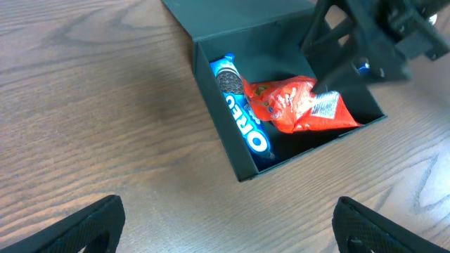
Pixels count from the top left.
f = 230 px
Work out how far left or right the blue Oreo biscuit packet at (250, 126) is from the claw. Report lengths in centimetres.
3.1 cm right

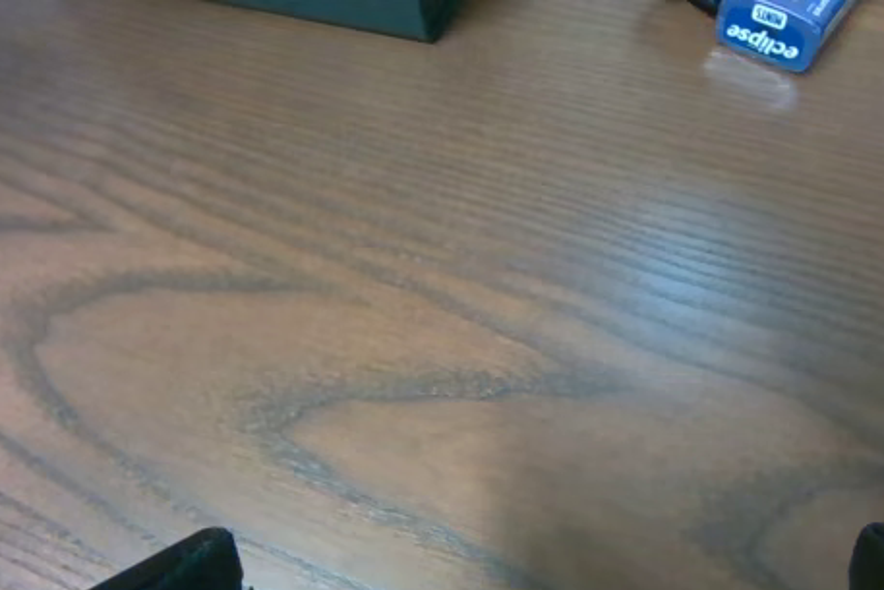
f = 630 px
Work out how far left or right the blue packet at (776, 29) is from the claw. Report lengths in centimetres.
8.9 cm right

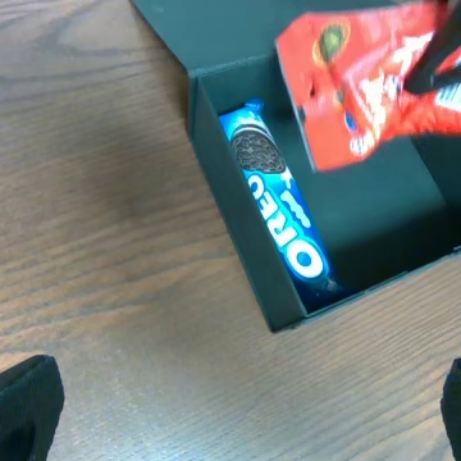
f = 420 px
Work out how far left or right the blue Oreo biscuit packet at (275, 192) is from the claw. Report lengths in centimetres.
2.0 cm right

